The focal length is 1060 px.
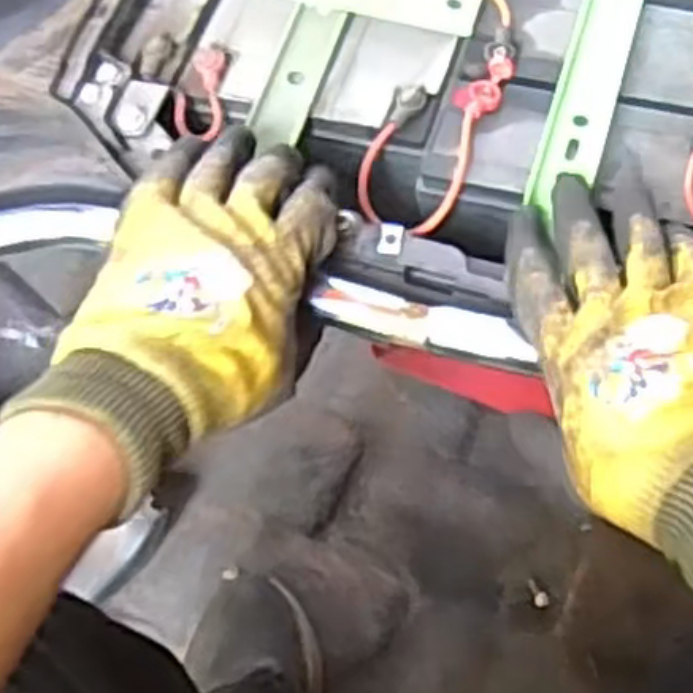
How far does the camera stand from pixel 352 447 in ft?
3.044

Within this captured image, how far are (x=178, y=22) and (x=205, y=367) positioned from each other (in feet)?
0.884

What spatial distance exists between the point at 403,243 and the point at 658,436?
0.623 ft

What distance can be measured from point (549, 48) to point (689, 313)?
217mm

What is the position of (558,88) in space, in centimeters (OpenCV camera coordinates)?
(12.0, -14.7, 58.1)

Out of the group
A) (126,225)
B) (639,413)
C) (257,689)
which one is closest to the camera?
(639,413)

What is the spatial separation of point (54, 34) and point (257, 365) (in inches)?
9.99

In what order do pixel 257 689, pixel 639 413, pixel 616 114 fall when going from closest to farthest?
pixel 639 413, pixel 616 114, pixel 257 689

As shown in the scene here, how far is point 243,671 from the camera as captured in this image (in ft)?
2.668

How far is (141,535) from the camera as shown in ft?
2.873

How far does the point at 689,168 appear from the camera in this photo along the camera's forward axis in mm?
538

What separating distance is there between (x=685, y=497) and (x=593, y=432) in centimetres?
5.1

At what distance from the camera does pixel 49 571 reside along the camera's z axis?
413 millimetres

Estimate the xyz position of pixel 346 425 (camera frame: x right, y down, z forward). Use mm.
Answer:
(4, 65, 929)

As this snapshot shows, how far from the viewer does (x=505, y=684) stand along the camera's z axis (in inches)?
33.46

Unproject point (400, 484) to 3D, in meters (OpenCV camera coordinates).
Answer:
(0.049, 0.113, 0.912)

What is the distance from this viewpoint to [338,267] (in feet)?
1.856

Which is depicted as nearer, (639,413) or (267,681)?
(639,413)

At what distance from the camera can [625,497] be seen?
0.423m

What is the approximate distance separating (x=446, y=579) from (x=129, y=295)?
1.591 ft

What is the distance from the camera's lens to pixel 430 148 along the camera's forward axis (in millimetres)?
586

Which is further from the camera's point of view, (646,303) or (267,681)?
(267,681)
